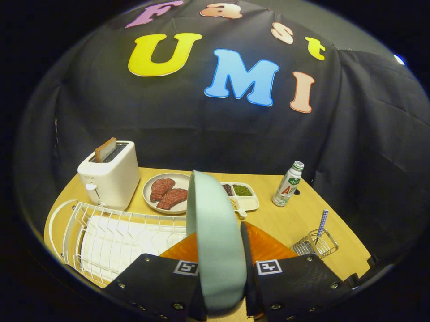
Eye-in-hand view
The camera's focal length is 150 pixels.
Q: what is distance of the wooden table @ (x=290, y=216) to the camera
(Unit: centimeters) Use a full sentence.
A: In camera coordinates, the wooden table @ (x=290, y=216) has a depth of 42.6 centimeters.
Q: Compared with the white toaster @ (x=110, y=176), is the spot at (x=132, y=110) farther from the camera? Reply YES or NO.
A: YES
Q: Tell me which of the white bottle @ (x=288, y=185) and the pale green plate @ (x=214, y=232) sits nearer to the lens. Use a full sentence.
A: In the depth comparison of the white bottle @ (x=288, y=185) and the pale green plate @ (x=214, y=232), the closer one is the pale green plate.
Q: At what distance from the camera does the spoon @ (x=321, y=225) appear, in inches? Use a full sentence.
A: In camera coordinates, the spoon @ (x=321, y=225) has a depth of 10.2 inches.
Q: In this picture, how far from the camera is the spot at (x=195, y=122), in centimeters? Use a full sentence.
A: From where the picture was taken, the spot at (x=195, y=122) is about 64.3 centimeters away.
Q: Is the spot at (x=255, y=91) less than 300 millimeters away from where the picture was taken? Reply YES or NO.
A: NO
